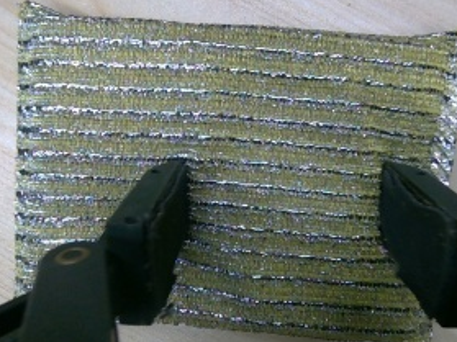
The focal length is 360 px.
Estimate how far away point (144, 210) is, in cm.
7.2
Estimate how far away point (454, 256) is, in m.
0.066
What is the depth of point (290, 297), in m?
0.096
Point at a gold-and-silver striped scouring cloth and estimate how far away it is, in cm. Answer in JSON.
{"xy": [284, 107], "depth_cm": 9.6}
